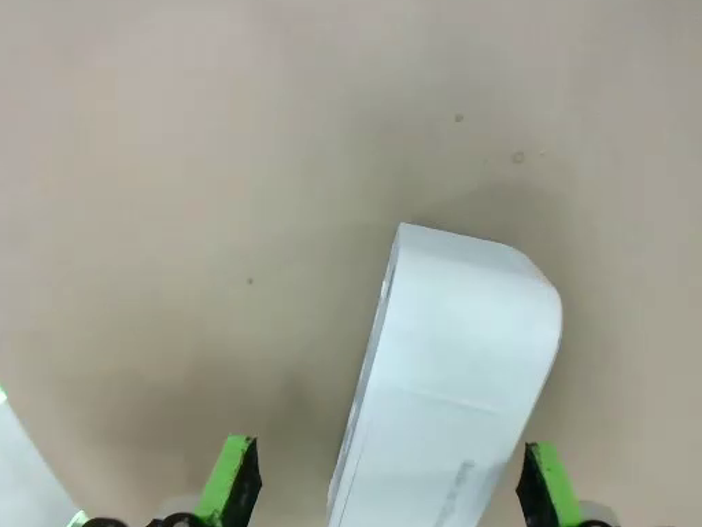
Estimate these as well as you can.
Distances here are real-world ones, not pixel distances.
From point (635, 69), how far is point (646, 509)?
approximately 226 mm
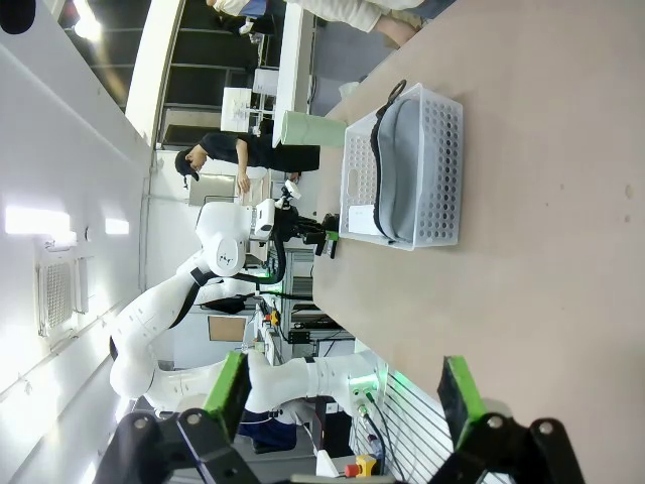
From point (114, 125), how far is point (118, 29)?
approximately 2775 mm
